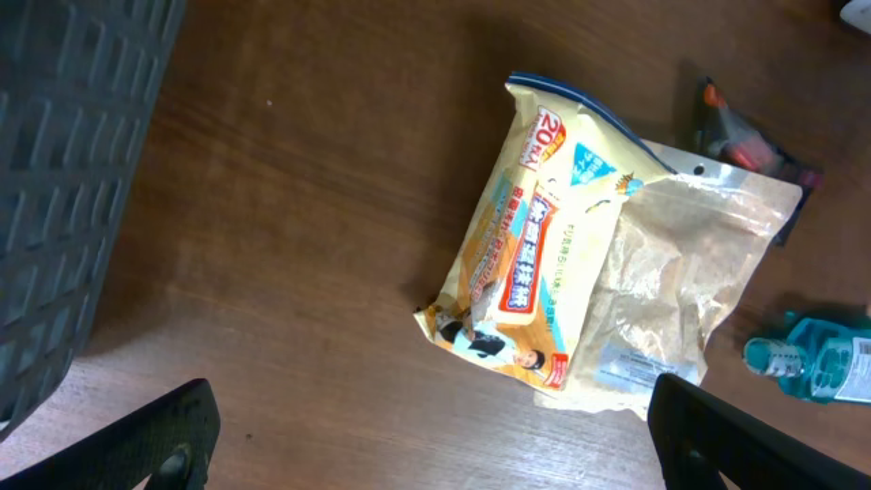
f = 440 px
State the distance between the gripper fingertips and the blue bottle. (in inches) 16.8 in
